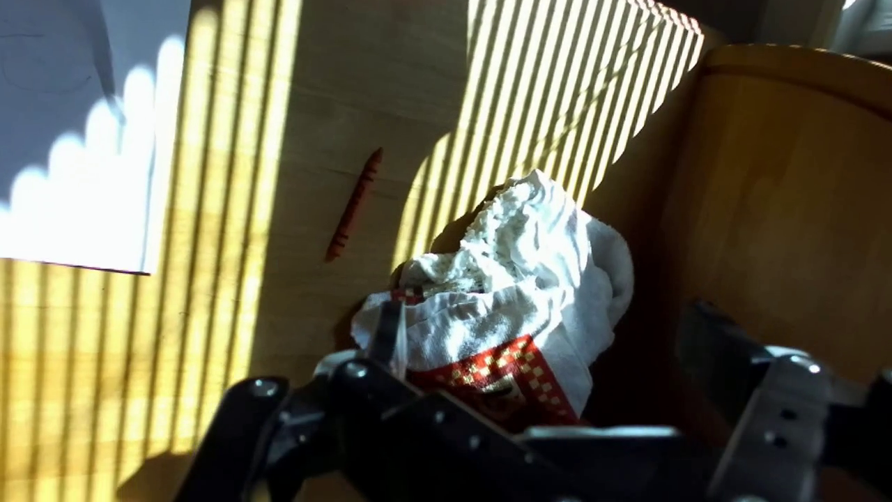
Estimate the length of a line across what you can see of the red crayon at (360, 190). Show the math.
True size ~ 9.1 cm
Endpoints: (330, 261), (379, 148)
Apparent size = sqrt((379 - 330)**2 + (261 - 148)**2) = 123 px
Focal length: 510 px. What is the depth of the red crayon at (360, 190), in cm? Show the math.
Depth = focal length * true size / apparent size = 510 * 9.1 / 123 = 37.7 cm
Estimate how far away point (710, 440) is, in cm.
46.4
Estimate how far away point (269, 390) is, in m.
0.106
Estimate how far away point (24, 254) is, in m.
0.297
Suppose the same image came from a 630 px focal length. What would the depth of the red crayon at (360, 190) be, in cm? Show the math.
Depth = focal length * true size / apparent size = 630 * 9.1 / 123 = 46.6 cm
